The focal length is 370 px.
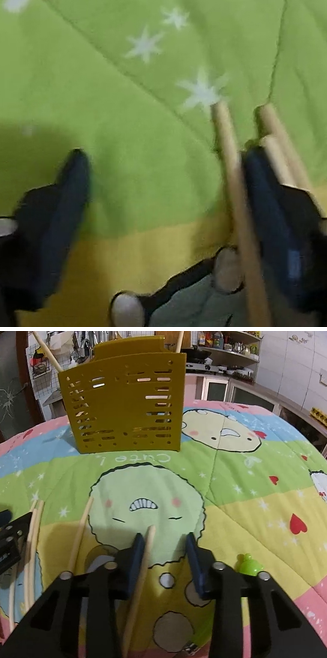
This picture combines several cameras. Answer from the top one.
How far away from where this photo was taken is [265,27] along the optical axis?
5.76 inches

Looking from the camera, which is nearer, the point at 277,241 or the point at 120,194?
the point at 277,241

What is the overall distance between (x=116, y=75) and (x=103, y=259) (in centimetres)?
6.8

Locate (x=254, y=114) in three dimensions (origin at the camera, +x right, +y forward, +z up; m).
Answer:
(0.033, 0.132, 0.017)

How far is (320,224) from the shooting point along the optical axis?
0.08 meters

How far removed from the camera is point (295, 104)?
0.13 m

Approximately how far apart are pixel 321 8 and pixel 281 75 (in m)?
0.05

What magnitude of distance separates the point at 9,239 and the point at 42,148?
5.5cm

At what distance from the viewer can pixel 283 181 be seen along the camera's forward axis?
0.12m

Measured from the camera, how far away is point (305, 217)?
0.285ft

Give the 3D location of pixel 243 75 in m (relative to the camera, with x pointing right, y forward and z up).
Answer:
(0.031, 0.138, 0.033)

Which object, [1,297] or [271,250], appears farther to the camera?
[271,250]

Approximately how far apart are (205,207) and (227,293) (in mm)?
29

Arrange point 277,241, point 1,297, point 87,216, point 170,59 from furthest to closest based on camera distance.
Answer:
point 170,59
point 87,216
point 277,241
point 1,297

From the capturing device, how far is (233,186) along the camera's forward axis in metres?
0.12

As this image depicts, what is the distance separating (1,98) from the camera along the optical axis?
0.437ft

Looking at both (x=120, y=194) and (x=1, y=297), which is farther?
(x=120, y=194)

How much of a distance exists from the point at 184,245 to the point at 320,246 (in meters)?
0.05

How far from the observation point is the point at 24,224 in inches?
3.30

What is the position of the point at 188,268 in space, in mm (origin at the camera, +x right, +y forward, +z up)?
(7, 114, -33)

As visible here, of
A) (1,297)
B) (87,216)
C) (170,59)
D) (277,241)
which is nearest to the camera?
(1,297)

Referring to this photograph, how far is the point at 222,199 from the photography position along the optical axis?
12.2 cm

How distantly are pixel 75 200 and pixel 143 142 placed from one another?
0.04 metres
